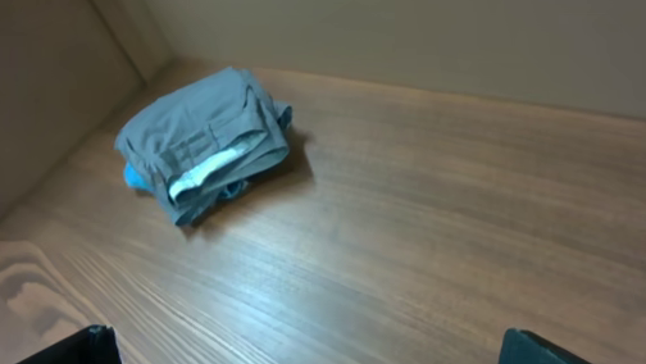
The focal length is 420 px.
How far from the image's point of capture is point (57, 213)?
771mm

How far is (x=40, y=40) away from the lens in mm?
799

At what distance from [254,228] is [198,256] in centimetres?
9.5

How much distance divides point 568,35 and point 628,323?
13.70 inches

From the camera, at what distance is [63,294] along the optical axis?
637mm

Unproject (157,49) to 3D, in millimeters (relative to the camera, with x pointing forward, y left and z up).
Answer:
(1021, 411, 328)

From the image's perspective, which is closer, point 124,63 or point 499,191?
point 499,191

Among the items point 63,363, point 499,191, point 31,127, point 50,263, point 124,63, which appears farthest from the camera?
point 124,63

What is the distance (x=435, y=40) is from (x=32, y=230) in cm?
78.7

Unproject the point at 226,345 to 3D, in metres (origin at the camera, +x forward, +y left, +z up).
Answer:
(0.514, 0.122, -0.207)

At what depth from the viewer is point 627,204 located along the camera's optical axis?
1.652 feet

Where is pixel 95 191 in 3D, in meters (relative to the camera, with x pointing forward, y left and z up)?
(0.784, 0.439, -0.019)

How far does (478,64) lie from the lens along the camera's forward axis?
64.0 cm

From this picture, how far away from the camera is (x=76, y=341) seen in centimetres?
7.8

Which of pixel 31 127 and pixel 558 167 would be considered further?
pixel 31 127

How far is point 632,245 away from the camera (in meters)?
0.472

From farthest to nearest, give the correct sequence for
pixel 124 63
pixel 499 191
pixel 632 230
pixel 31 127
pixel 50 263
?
1. pixel 124 63
2. pixel 31 127
3. pixel 50 263
4. pixel 499 191
5. pixel 632 230

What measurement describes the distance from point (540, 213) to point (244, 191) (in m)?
0.430

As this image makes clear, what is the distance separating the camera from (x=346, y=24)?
707 mm

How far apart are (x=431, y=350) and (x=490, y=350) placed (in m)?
0.060

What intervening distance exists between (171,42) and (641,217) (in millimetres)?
999

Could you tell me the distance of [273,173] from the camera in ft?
2.266
